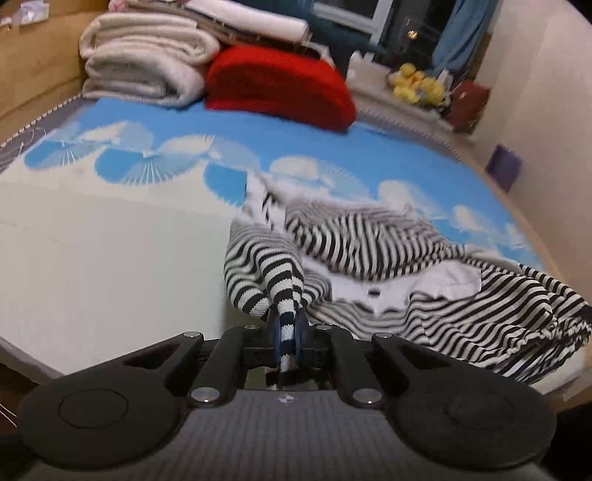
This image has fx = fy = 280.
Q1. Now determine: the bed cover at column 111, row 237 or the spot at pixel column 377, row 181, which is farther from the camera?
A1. The spot at pixel column 377, row 181

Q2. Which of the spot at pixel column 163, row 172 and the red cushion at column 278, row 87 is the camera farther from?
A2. The red cushion at column 278, row 87

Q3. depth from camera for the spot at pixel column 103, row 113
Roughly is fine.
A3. About 73 cm

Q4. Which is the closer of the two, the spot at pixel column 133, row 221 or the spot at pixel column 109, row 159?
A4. The spot at pixel column 133, row 221

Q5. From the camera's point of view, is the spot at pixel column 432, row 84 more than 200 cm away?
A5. No

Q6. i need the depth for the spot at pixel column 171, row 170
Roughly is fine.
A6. About 58 cm

